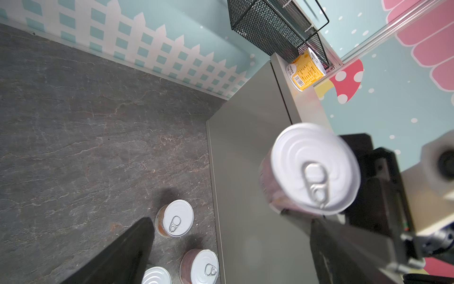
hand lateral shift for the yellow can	right: 7 inches
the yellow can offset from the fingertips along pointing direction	13 inches
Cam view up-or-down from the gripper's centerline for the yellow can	up
